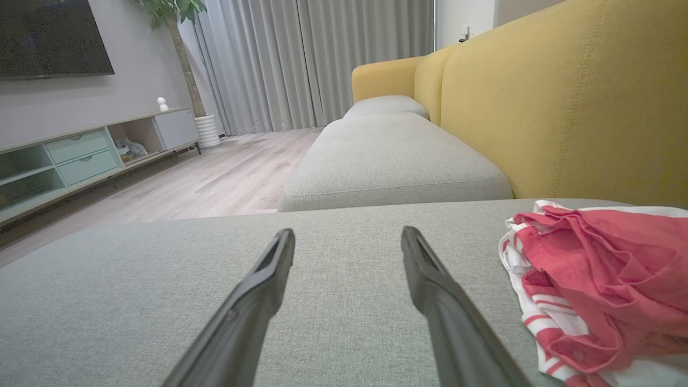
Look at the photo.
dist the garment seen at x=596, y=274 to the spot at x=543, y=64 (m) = 0.53
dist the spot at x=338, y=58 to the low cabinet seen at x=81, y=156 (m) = 2.82
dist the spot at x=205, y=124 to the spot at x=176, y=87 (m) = 0.52
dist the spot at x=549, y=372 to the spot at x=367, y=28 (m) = 3.78
